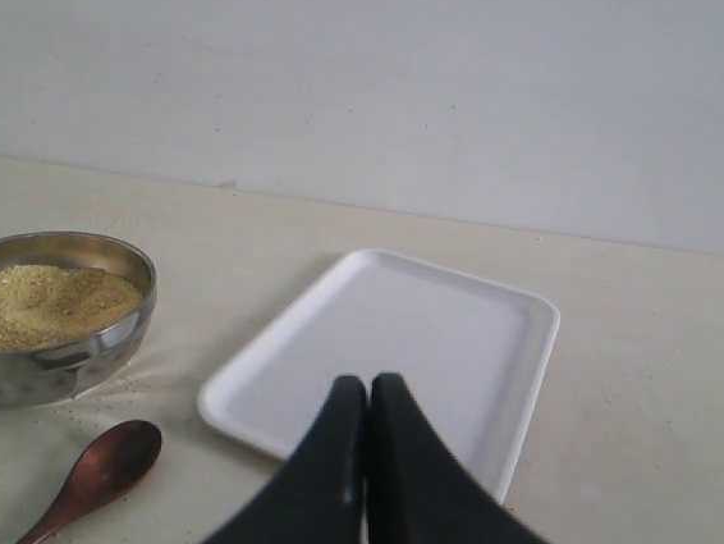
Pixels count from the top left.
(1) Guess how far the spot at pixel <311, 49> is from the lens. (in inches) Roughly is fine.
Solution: Approximately 24 in
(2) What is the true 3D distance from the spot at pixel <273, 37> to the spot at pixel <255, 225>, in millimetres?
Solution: Approximately 187 mm
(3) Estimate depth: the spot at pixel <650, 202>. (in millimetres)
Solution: Approximately 648 mm
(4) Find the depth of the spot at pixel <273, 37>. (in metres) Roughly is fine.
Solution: Approximately 0.62 m
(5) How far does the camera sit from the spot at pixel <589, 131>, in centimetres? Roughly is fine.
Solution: Approximately 62 cm
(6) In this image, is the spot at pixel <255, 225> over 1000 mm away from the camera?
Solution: No
